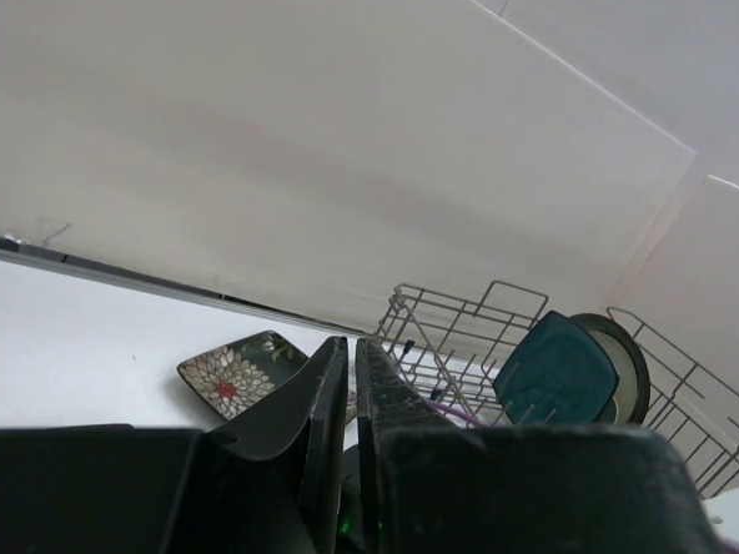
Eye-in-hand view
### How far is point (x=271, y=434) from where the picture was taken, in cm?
Looks like 7.5 centimeters.

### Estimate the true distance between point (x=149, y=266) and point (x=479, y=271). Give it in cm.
Best guess: 58.1 centimeters.

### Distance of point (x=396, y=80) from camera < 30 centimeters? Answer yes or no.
No

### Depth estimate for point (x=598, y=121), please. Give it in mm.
It's about 843 millimeters away.

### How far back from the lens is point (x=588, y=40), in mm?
It's roughly 769 millimeters from the lens.

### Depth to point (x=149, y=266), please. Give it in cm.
About 75.3 centimeters.

